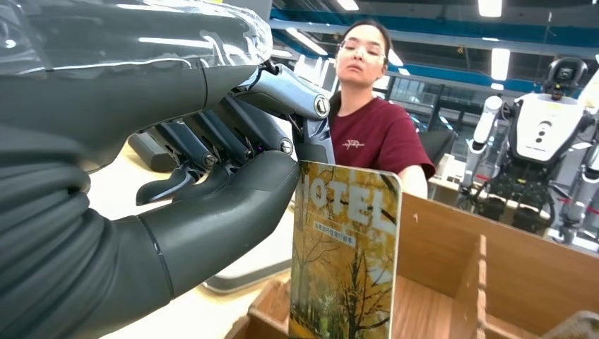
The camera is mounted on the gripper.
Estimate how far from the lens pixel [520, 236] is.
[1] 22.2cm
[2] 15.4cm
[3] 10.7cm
[1]
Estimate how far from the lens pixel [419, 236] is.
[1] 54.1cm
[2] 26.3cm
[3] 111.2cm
[2]
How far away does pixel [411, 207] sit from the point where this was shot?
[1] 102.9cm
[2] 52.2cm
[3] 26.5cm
[3]
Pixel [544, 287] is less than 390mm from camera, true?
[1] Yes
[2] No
[1]
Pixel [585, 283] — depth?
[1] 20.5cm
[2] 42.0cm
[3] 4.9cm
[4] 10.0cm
[1]
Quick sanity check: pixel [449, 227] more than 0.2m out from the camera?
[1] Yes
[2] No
[1]
